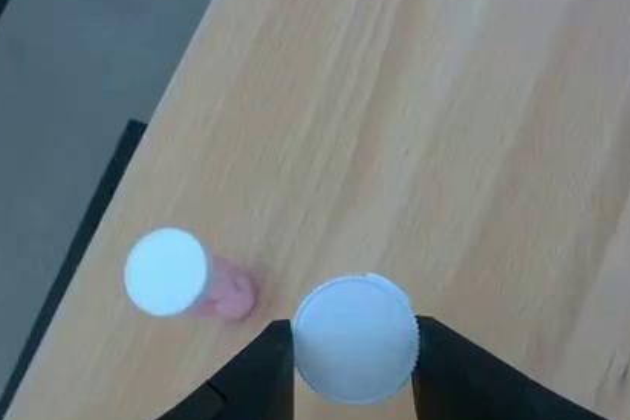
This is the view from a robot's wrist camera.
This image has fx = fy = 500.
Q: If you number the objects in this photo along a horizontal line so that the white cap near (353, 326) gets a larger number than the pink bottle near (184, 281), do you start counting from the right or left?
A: Left
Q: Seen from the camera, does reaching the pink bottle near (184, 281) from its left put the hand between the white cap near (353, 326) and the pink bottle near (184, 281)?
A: No
